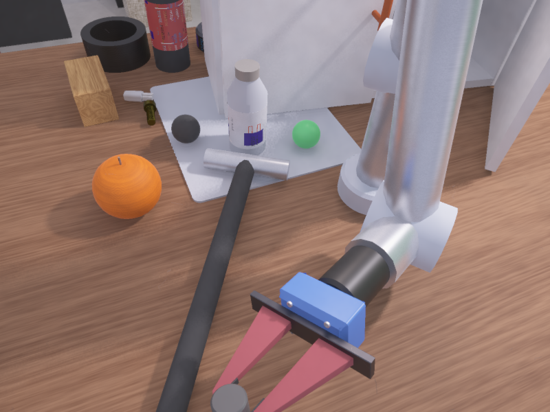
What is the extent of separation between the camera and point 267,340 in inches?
12.01

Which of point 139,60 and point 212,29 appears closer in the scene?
point 212,29

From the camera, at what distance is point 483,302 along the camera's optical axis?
45.1 centimetres

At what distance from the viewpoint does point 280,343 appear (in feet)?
1.34

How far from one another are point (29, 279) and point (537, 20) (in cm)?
71.4

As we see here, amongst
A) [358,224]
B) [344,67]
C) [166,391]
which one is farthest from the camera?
[344,67]

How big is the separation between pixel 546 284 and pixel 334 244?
0.24 metres

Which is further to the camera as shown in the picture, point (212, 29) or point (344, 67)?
point (344, 67)

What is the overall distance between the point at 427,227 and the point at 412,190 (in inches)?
1.56

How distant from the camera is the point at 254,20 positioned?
0.53m

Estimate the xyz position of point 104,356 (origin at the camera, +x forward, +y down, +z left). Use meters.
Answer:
(0.394, 0.141, 0.160)

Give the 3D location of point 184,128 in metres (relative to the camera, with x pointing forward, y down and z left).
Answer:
(0.565, -0.104, 0.122)

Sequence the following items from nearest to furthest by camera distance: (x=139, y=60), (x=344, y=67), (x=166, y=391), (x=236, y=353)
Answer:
(x=236, y=353) < (x=166, y=391) < (x=344, y=67) < (x=139, y=60)

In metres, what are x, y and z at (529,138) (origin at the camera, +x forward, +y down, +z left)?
(0.644, -0.104, -0.390)

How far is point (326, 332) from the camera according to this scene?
300 mm

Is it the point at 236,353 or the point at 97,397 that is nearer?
the point at 236,353

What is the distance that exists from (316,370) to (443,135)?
205 mm

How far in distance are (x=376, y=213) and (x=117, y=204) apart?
275 millimetres

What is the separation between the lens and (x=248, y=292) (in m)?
0.45

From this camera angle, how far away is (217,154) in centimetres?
54.3

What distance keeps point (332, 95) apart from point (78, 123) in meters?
0.38

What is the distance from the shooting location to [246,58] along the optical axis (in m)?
0.57

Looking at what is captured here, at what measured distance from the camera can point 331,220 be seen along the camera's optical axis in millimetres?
517
